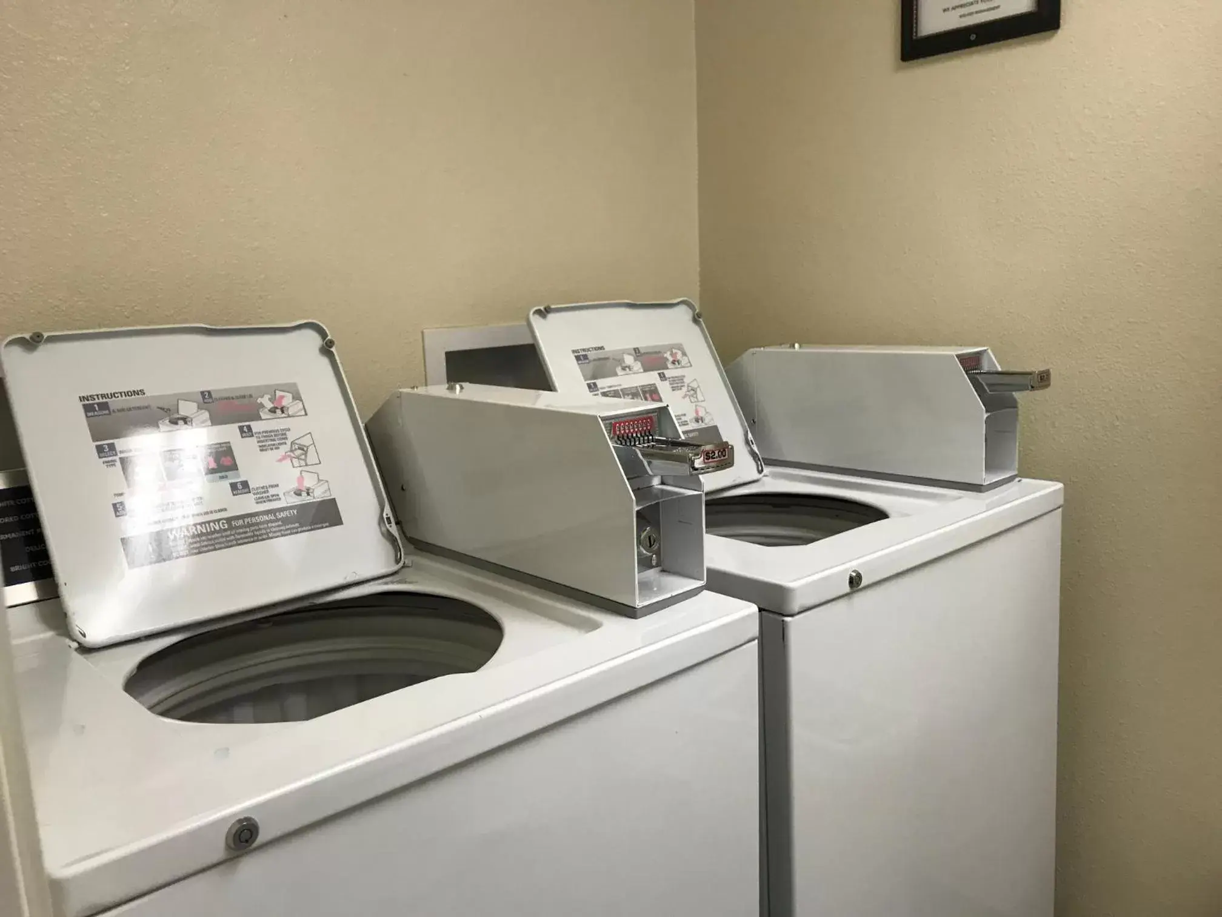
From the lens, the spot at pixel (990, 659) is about 171 cm away.
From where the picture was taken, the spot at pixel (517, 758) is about 121 cm away.
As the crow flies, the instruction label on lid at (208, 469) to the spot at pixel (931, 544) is 83 cm.
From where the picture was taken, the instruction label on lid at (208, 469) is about 152 cm away.
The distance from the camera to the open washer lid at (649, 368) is 193 cm.
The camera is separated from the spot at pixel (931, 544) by 157 cm.
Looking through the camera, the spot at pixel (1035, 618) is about 179 cm away.
